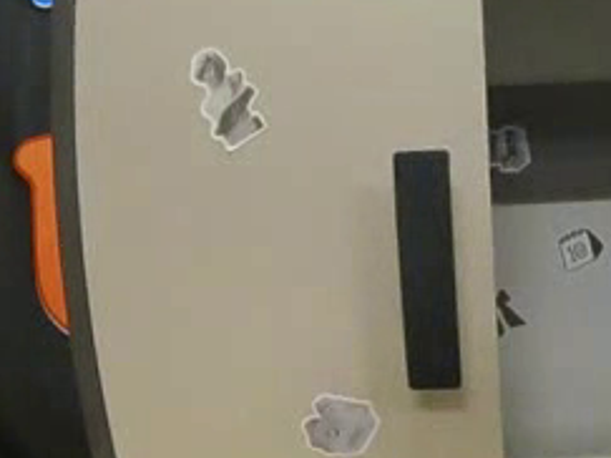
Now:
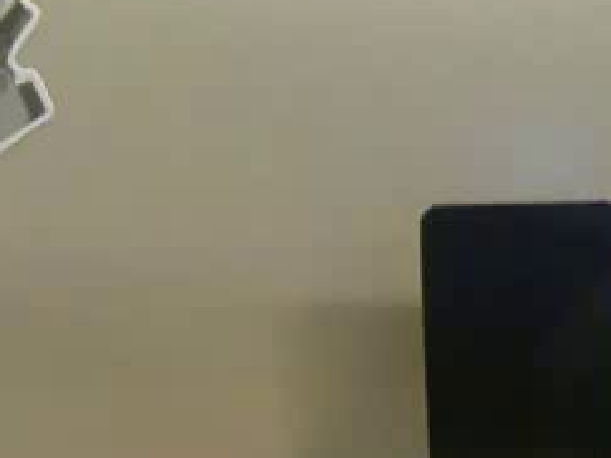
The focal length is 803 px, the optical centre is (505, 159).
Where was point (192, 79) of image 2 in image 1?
[321, 115]
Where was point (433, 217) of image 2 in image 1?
[403, 158]
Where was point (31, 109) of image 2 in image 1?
[258, 127]
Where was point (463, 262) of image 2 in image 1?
[412, 170]
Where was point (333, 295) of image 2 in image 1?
[373, 189]
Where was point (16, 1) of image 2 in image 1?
[247, 86]
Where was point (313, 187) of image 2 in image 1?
[365, 152]
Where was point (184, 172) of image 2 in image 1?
[319, 148]
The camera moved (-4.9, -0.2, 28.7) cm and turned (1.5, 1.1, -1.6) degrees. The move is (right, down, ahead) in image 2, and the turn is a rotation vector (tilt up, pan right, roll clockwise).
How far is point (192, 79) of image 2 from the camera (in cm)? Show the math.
Same point in image 1: (321, 115)
Lens distortion: too large to triangulate
Depth by eye ≈ 14.7 cm
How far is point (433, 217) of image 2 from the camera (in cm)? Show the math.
Same point in image 1: (403, 158)
Lens distortion: too large to triangulate
Depth by eye ≈ 11.6 cm
